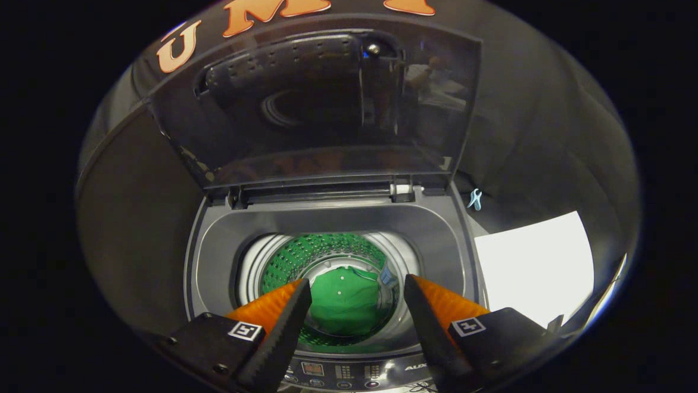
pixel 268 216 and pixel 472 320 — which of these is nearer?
pixel 472 320

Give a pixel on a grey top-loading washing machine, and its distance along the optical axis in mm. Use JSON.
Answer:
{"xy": [208, 263], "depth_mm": 209}

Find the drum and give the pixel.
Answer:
[304,254]

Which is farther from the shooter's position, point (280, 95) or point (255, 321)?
point (280, 95)

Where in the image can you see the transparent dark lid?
[327,102]

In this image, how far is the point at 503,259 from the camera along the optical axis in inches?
9.76

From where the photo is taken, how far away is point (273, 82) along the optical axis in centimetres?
13.7

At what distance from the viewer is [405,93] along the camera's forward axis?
0.487ft

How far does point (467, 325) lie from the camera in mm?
58

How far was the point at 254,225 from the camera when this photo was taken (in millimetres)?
258

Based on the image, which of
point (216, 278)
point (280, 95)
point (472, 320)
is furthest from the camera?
point (216, 278)

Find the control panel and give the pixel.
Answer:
(351, 372)

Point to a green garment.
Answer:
(346, 302)

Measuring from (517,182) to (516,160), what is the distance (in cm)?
13.8

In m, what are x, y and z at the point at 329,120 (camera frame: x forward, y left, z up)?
(0.176, 0.020, 0.084)

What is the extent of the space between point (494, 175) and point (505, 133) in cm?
28.7

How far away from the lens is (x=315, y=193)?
0.244 m

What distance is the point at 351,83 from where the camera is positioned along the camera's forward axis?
0.470 ft

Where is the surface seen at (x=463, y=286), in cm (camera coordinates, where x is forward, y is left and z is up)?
(15.5, -11.8, -10.5)

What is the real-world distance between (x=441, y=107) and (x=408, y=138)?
0.053 meters

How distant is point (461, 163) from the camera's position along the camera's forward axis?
80.7 cm

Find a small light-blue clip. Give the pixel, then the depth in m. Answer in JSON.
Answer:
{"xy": [475, 199], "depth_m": 0.913}

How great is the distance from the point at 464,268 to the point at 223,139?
316mm
